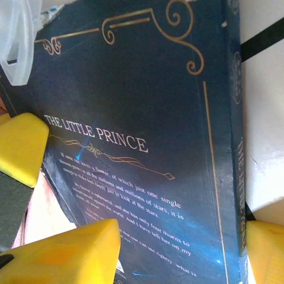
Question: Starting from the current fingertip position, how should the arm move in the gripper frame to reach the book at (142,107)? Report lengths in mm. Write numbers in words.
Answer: fourteen millimetres left; forty-eight millimetres up; eight millimetres forward

